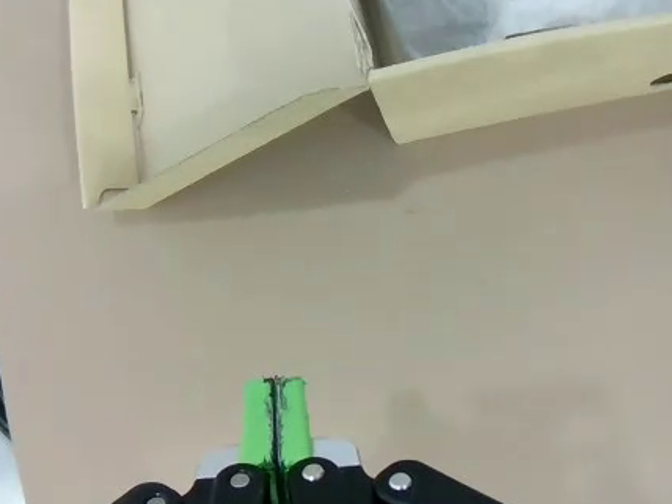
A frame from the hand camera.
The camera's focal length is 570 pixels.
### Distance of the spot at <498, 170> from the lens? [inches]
About 13.1 inches.

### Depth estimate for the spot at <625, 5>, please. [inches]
About 8.3 inches.

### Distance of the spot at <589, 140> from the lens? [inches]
About 12.6 inches.

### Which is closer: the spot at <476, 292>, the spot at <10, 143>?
The spot at <476, 292>.

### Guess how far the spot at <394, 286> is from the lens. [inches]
About 13.5 inches.

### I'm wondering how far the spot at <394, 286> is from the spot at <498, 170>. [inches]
About 3.7 inches.

